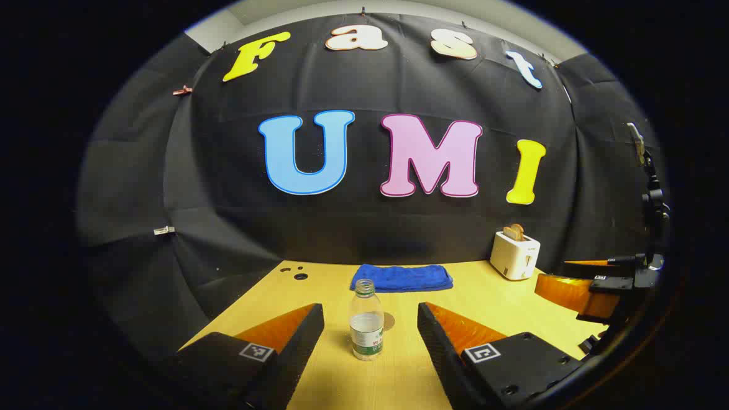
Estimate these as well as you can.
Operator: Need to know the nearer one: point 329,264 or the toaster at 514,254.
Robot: toaster at 514,254
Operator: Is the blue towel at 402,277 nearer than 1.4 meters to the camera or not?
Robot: Yes
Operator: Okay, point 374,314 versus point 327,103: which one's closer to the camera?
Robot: point 374,314
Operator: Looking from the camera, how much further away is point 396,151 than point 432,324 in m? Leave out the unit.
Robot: 0.507
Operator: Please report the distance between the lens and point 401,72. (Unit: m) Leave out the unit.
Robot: 0.553
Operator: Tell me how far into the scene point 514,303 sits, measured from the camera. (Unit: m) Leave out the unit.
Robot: 0.413
